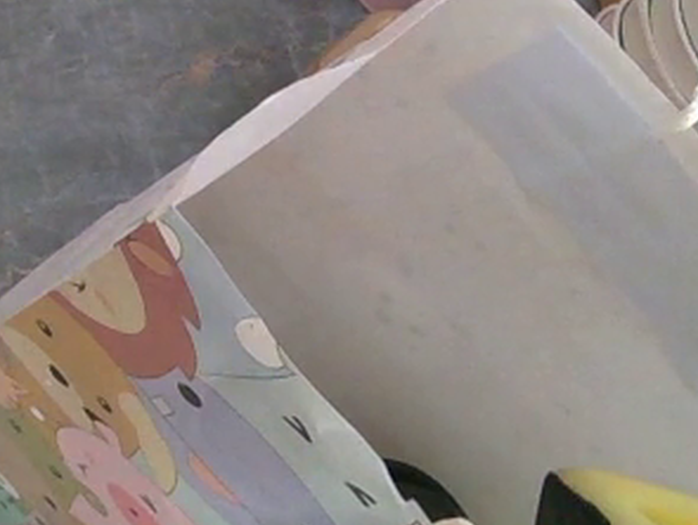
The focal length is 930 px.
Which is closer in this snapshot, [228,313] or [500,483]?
[228,313]

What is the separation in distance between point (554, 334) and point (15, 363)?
15.9 cm

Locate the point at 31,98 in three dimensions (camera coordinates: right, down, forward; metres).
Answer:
(-0.148, -0.077, 0.417)

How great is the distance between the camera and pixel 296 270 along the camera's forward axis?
0.337m

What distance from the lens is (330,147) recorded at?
285 millimetres

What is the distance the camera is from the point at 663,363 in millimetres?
280

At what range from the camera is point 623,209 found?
25.1cm

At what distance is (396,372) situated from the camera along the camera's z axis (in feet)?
1.140

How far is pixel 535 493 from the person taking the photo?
13.38 inches

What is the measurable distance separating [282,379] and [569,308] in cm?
15.4

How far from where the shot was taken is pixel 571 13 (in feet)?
0.708

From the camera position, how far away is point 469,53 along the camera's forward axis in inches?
9.25

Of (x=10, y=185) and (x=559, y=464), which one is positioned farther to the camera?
(x=10, y=185)

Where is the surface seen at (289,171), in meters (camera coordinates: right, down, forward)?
(-0.019, -0.030, 0.301)

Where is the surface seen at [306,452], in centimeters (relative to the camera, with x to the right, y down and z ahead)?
(-0.8, 3.2, 16.1)

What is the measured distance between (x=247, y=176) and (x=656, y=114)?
0.134 metres

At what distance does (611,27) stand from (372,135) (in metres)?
0.251

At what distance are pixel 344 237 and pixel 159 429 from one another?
13.3cm

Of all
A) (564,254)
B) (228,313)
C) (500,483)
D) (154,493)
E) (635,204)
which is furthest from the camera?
(500,483)

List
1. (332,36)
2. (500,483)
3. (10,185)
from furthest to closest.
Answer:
(332,36), (10,185), (500,483)

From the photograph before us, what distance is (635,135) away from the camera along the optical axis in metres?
0.233

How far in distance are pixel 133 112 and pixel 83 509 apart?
231mm
